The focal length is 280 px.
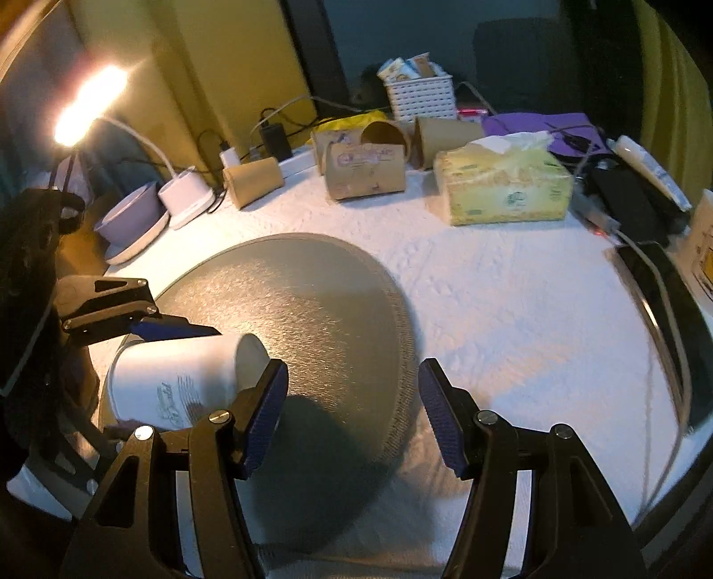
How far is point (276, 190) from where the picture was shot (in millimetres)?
399

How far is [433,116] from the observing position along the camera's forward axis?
13.44 inches

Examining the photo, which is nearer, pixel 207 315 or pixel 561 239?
pixel 561 239

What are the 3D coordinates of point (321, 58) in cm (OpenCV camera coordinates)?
(-5.8, -42.5, 36.4)

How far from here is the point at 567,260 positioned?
167 mm

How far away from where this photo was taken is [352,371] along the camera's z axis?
0.16 m

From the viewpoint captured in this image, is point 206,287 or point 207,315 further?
point 206,287

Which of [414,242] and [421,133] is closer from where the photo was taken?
[414,242]

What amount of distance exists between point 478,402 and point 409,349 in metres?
0.05

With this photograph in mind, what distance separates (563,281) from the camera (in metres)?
0.16

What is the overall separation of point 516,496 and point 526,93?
2.803 ft

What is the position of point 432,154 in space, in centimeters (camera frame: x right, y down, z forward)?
(9.2, -15.9, 28.2)

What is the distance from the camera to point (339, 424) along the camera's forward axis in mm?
137

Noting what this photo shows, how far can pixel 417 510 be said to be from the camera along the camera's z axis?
9.7 cm

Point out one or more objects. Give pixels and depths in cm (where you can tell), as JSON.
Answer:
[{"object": "yellow tissue pack", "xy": [504, 187], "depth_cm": 18.9}, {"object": "lit lamp", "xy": [85, 112]}, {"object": "white basket", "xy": [421, 98], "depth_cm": 32.4}]

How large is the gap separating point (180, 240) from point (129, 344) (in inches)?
12.63

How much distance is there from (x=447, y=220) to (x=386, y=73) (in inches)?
11.35

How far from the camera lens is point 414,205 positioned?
10.61 inches
